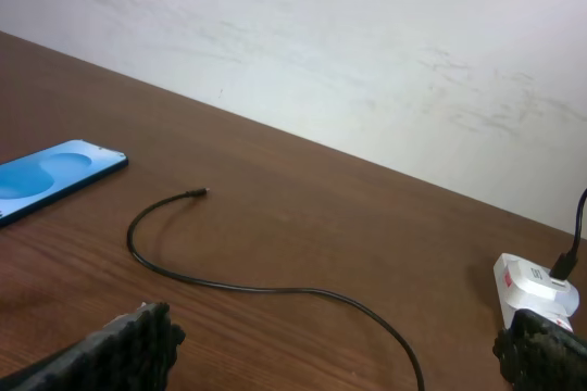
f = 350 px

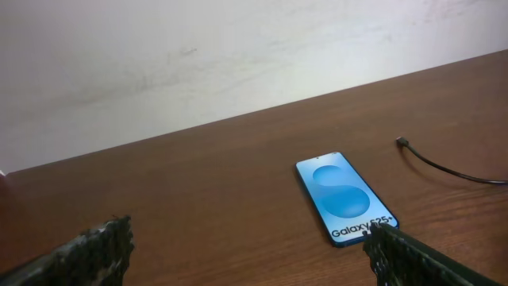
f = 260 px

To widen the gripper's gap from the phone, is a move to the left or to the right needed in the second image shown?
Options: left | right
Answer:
left
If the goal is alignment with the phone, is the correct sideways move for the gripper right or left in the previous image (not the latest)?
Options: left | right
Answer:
left
